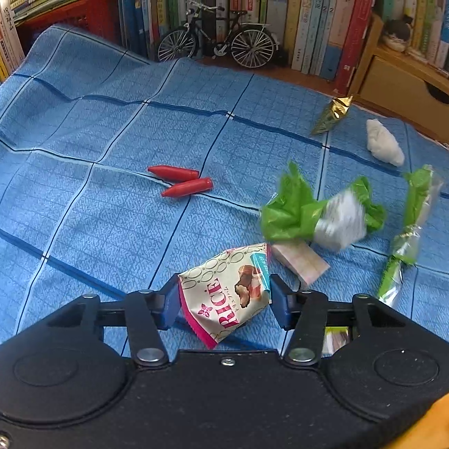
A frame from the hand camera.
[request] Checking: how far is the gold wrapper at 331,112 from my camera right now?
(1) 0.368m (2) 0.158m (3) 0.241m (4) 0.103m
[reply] (3) 0.241m
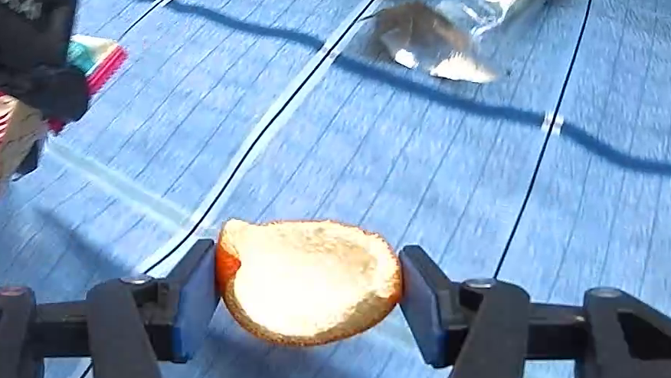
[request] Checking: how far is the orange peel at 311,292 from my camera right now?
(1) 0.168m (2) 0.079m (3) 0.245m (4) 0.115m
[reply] (4) 0.115m
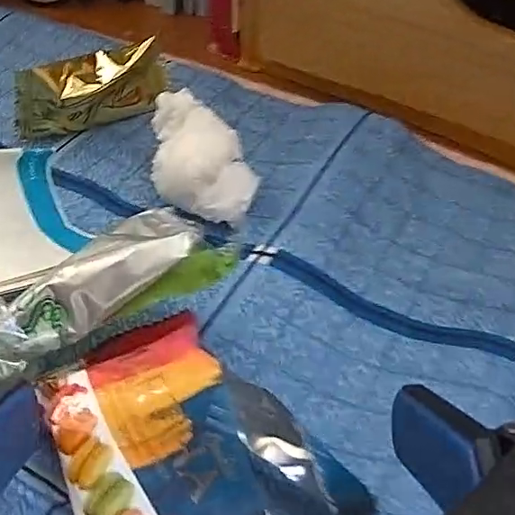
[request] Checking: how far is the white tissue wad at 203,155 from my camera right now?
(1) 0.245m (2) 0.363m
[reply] (1) 0.245m
